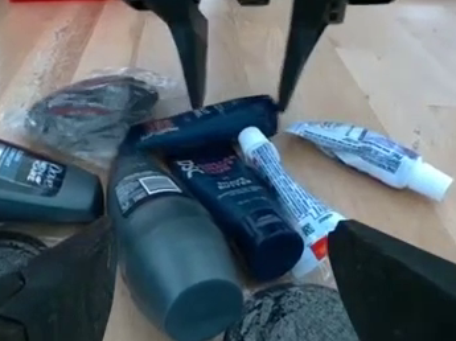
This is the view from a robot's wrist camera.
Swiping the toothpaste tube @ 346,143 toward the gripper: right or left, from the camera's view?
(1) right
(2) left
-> 2
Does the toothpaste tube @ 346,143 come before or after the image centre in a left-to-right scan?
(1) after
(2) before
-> 1
